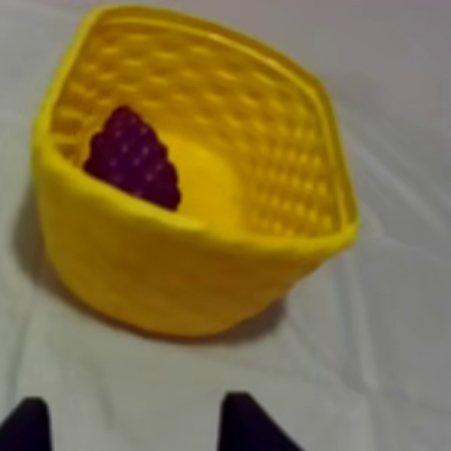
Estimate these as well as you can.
<question>Does the yellow basket seen at 180,271 measure wider than 12 centimetres across?</question>
<answer>yes</answer>
<question>what depth is the yellow basket seen at 180,271 at
Answer in a sentence.</question>
<answer>It's about 28.7 centimetres away.</answer>
